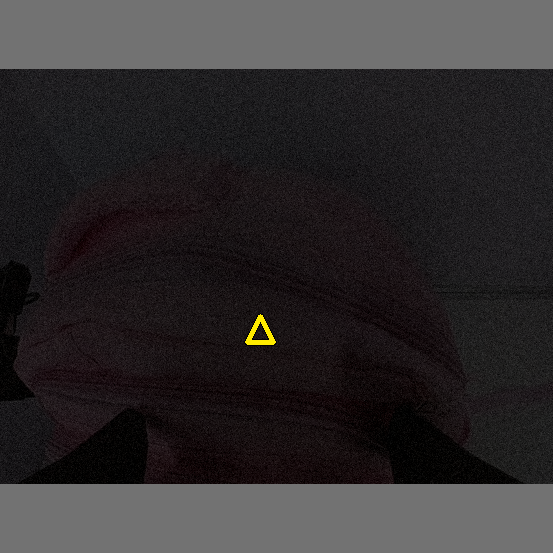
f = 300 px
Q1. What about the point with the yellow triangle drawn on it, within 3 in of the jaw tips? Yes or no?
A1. Yes.

